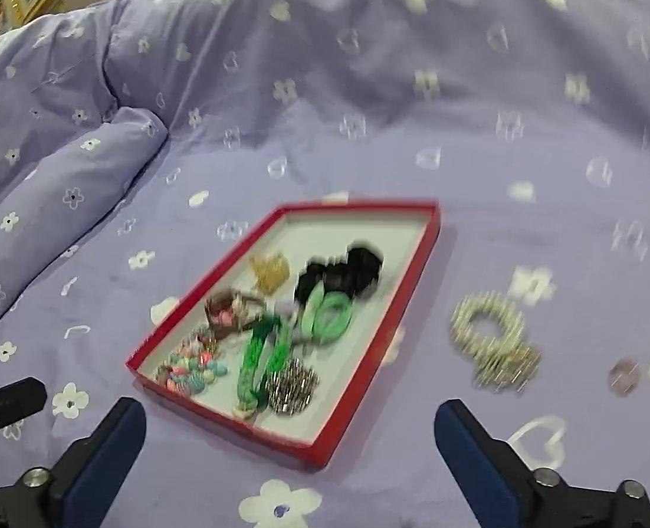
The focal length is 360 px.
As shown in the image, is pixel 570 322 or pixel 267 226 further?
pixel 267 226

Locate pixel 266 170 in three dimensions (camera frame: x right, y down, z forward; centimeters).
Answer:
(-9.2, -15.4, 57.5)

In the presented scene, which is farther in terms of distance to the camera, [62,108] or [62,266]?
[62,108]

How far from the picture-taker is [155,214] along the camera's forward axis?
22.85 inches

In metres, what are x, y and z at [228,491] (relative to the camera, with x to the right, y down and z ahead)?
(-0.052, 0.126, 0.168)

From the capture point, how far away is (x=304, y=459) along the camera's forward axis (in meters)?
0.193

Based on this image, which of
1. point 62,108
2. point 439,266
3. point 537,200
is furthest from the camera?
point 62,108

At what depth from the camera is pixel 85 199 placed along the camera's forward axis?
0.595 meters

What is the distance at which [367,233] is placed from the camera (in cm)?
40.2

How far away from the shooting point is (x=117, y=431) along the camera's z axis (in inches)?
3.21

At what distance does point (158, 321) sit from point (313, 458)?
0.808ft

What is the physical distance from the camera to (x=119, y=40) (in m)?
0.681

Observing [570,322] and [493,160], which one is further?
[493,160]

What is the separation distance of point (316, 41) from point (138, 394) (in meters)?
0.570

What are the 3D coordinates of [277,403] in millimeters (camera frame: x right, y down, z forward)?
(-32, 96, 237)

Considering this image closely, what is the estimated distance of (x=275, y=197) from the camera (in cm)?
51.7

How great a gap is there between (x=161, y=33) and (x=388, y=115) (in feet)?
1.740

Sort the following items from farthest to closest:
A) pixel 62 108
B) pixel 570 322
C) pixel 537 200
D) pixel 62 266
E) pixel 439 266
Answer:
pixel 62 108
pixel 62 266
pixel 537 200
pixel 439 266
pixel 570 322

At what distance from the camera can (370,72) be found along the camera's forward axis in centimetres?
51.9

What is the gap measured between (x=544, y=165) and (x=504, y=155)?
0.057 m

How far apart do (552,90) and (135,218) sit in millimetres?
733

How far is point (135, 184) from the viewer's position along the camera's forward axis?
707 millimetres

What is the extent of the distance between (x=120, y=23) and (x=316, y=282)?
2.975 ft
